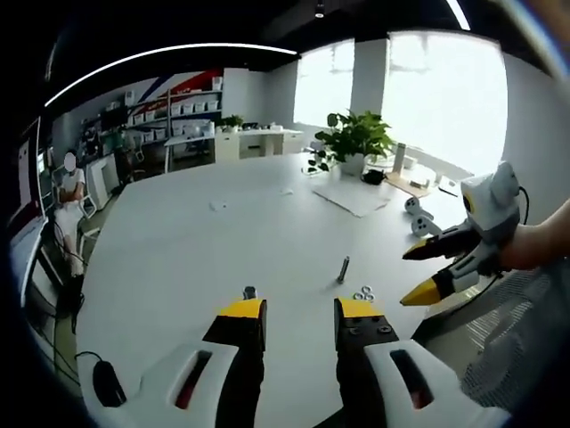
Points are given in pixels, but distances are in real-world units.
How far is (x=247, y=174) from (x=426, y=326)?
0.90m

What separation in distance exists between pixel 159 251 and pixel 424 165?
264.1 centimetres

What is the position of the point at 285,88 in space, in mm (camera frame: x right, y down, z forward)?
(-322, -3385, 4173)

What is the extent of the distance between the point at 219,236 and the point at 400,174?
1154 mm

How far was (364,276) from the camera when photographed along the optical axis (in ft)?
1.17

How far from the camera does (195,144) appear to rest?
3.77m

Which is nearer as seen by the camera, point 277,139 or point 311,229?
point 311,229

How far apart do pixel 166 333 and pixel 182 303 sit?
6.9 cm

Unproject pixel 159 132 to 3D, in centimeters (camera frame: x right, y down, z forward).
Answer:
(-379.9, -231.0, 377.5)

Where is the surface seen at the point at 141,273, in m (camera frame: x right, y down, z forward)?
(-0.345, 0.126, 0.294)

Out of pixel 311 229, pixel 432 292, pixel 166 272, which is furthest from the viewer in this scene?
pixel 311 229

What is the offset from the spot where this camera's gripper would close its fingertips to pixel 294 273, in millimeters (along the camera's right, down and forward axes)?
(-4, 62, 236)

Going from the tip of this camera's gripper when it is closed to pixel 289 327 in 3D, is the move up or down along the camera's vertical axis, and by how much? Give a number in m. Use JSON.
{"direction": "down", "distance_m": 0.122}

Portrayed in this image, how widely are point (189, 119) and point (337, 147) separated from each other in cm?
510.9

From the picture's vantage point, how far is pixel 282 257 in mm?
400

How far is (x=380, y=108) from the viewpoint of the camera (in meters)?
2.14

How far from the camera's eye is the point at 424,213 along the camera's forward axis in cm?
57.1

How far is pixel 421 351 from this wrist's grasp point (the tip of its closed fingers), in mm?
93

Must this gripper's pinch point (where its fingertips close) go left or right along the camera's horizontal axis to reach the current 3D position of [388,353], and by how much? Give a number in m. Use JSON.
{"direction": "right", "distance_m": 0.037}

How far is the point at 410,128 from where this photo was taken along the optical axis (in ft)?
6.59

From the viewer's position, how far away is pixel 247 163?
105.2 centimetres

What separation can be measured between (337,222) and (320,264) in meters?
0.19

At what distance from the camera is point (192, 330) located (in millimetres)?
224

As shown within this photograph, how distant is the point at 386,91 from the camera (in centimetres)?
200.4

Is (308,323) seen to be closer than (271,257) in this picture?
Yes

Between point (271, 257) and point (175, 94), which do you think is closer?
point (271, 257)

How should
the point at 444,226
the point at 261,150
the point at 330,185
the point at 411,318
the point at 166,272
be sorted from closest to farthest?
the point at 411,318
the point at 166,272
the point at 444,226
the point at 330,185
the point at 261,150
